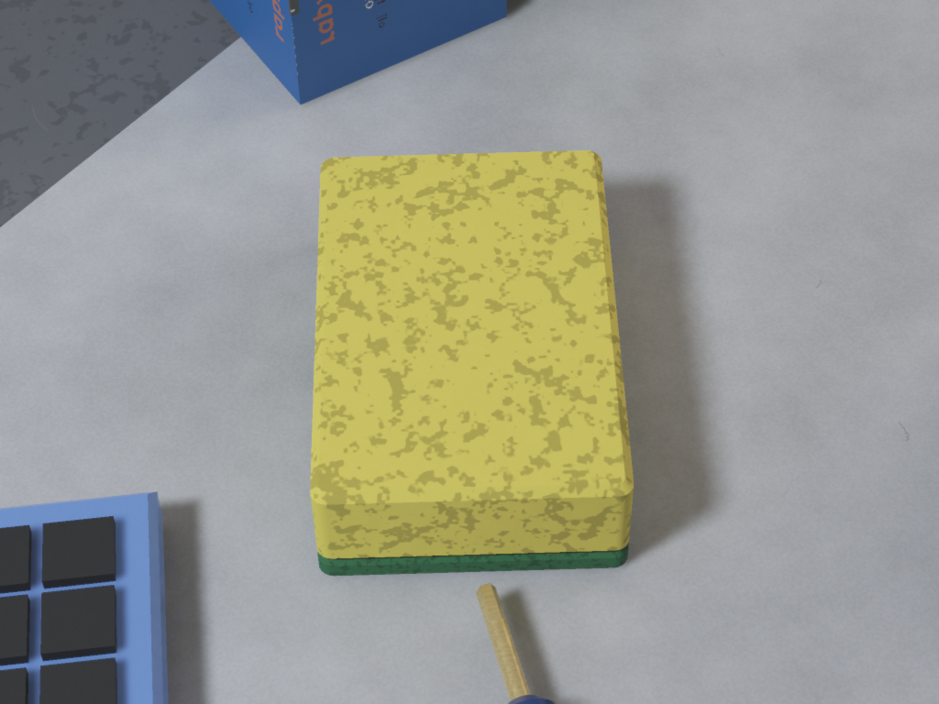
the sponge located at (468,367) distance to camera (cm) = 47
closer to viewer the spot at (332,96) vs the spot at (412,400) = spot at (412,400)
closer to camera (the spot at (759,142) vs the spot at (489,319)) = spot at (489,319)
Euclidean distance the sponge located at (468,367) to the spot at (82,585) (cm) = 10
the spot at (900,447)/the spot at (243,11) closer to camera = spot at (900,447)
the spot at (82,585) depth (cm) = 45
